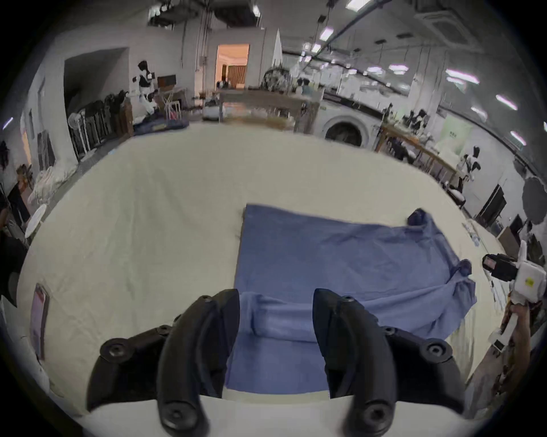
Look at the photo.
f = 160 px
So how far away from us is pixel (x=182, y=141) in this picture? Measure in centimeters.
It's roughly 51.9 cm from the lens.

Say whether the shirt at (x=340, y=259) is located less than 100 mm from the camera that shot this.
no

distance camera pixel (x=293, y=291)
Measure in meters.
The depth is 0.219 m.

